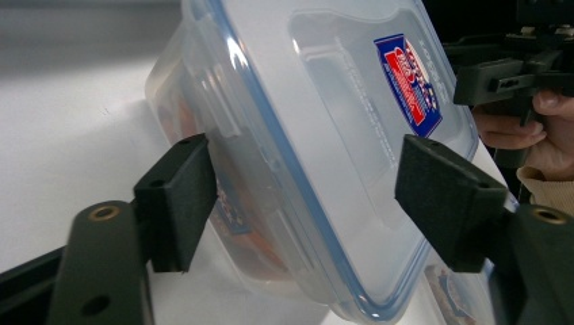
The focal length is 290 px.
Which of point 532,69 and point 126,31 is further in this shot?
point 532,69

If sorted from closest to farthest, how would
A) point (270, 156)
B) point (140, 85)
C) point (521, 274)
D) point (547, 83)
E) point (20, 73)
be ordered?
point (521, 274) < point (270, 156) < point (20, 73) < point (140, 85) < point (547, 83)

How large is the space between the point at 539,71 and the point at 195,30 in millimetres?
210

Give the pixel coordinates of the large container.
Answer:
(318,136)

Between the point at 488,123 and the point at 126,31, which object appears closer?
the point at 126,31

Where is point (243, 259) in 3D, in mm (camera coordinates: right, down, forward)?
(-19, 42, 129)

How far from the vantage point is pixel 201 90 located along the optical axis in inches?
3.36

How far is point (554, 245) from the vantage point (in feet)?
0.190

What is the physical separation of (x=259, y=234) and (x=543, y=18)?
0.275 metres

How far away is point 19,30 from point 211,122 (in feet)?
0.310

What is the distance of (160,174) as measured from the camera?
0.075m

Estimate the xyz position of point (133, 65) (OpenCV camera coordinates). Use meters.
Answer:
(-0.073, -0.046, 0.139)

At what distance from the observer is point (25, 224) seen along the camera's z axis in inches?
3.74

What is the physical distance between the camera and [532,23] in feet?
0.765

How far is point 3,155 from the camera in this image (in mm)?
98

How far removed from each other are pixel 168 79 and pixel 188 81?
0.62 inches

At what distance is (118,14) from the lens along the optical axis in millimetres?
144

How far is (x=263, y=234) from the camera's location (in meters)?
0.099
